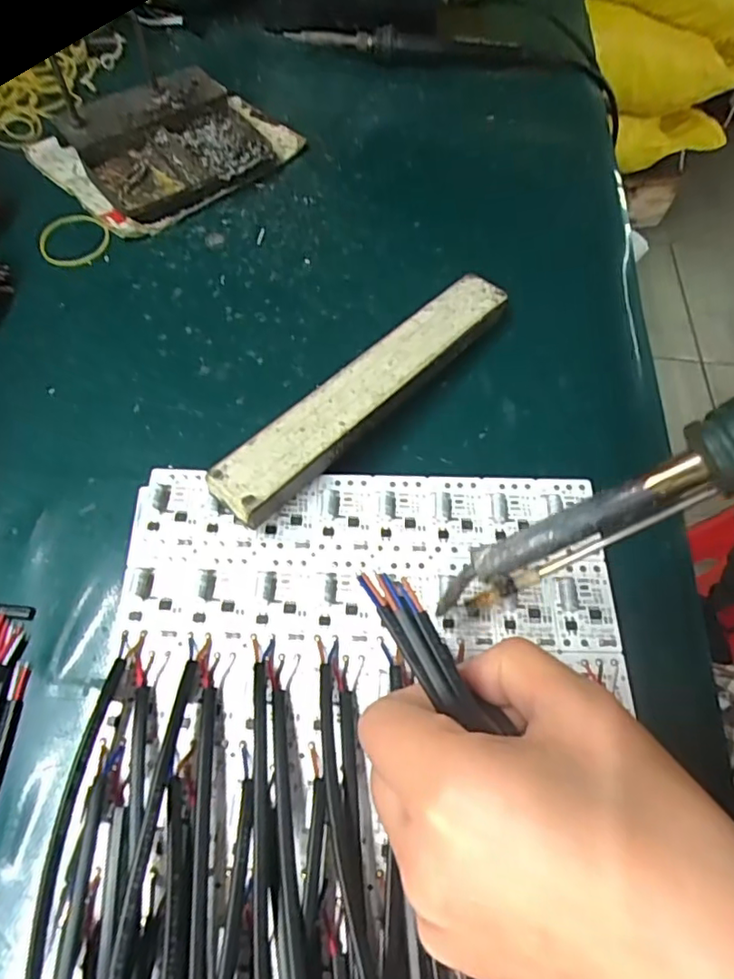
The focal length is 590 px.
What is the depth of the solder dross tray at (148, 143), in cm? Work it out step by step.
Opposite edges: (24, 151), (306, 143)
Actual size: about 18.9 cm
Size in pixels = sqrt((306 - 24)^2 + (151 - 143)^2) = 282 px
Distance from the camera = focal length * actual size / size in pixels = 590 * 18.9 / 282 = 39.5 cm
